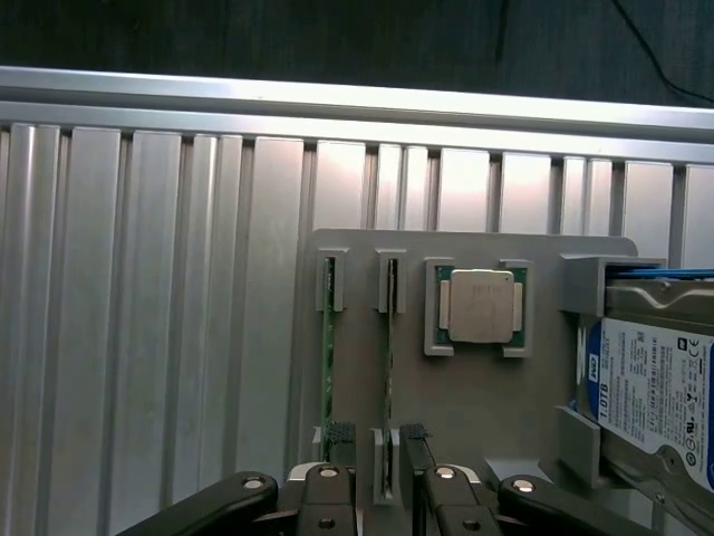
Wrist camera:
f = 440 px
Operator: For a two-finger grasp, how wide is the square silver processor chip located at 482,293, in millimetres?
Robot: 38 mm.
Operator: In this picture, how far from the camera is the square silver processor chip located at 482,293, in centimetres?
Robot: 26 cm.
